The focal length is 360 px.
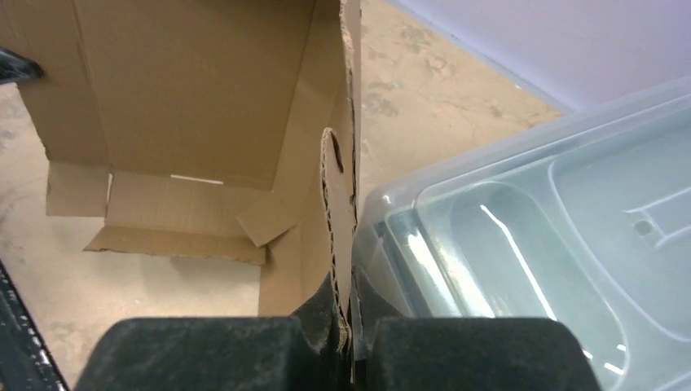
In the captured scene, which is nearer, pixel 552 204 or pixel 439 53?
pixel 552 204

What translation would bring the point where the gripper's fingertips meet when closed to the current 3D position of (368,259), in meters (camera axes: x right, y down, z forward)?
(0.015, 0.020, 0.131)

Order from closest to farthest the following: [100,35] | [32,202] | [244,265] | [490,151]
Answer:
[490,151]
[100,35]
[244,265]
[32,202]

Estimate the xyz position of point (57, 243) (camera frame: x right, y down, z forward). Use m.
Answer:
(-0.373, 0.055, 0.442)

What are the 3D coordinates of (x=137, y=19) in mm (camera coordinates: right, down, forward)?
(-171, -144, 277)

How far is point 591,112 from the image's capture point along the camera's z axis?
0.884ft

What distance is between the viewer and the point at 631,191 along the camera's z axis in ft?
0.770

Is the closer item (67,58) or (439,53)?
(67,58)

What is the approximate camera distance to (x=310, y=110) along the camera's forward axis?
32.9 cm

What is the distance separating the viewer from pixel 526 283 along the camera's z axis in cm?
20.2

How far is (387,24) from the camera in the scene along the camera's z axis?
62.5 cm

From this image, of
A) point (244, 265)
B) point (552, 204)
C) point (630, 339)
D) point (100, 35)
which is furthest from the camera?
point (244, 265)

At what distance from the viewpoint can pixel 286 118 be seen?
357mm

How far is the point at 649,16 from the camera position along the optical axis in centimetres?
41.8

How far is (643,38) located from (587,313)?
0.426m

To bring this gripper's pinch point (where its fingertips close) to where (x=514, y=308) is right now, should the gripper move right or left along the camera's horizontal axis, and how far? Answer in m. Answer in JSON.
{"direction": "right", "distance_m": 0.092}

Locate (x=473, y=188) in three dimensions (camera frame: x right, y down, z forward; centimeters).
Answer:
(8.0, -0.8, 23.2)

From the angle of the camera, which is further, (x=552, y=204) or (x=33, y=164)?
(x=33, y=164)

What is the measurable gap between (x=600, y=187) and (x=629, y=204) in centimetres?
2.0

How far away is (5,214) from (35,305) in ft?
0.473

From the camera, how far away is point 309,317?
0.087m

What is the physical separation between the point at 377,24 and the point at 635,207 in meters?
0.527

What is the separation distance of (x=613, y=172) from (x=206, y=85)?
0.336 m

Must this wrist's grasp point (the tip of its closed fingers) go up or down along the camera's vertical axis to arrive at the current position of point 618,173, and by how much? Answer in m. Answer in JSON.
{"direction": "up", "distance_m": 0.044}

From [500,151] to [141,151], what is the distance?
345 mm

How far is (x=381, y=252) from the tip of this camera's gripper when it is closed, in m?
0.097

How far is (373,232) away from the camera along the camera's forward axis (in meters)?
0.247
